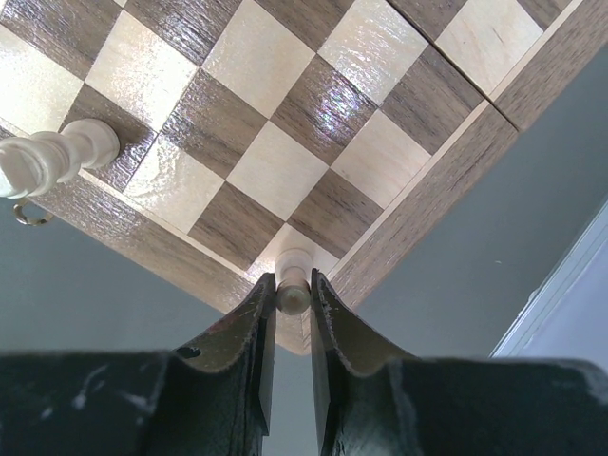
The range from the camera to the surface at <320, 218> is 0.16 m.
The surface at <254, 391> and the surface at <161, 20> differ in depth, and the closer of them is the surface at <254, 391>.
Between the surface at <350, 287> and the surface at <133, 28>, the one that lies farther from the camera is the surface at <350, 287>.
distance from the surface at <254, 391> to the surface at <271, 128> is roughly 0.10 m
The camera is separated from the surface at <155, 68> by 0.13 m.
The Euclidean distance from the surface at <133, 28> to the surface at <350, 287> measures 0.13 m.
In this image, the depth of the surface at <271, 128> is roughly 0.14 m.
